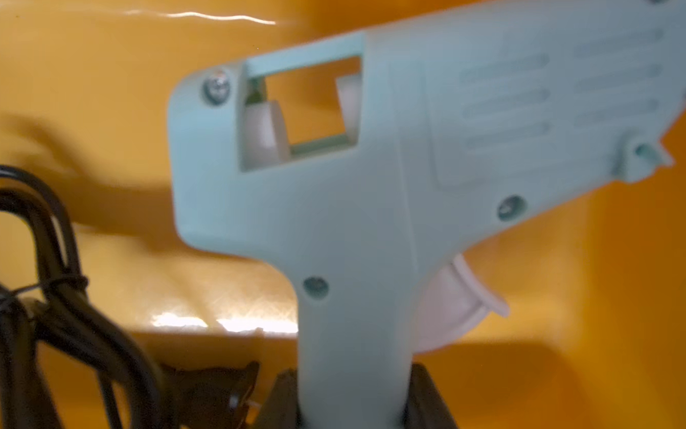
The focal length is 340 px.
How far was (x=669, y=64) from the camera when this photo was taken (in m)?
0.06

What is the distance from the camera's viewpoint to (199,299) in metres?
0.13

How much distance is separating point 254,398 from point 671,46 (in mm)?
156

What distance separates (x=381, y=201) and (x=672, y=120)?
56 millimetres

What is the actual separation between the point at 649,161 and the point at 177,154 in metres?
0.09

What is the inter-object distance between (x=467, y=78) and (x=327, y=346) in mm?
56

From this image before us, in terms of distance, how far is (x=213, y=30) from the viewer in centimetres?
10.8

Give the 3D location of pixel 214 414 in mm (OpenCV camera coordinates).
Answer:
(-45, 65, 124)

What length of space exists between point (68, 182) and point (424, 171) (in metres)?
0.12

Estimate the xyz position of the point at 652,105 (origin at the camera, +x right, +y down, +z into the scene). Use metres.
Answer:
(0.057, -0.019, 0.062)

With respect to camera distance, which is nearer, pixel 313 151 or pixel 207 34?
pixel 313 151

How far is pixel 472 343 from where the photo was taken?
0.14 m

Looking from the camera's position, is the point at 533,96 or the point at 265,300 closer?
the point at 533,96

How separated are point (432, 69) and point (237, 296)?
4.04 inches

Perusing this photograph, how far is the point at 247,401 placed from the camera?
5.10 inches

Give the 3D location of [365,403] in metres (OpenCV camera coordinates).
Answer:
(0.005, 0.036, 0.073)

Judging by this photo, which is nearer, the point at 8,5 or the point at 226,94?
the point at 226,94

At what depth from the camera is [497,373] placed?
140 mm

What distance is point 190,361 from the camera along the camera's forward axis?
13.6cm

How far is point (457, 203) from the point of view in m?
0.07

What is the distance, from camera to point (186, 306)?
131mm
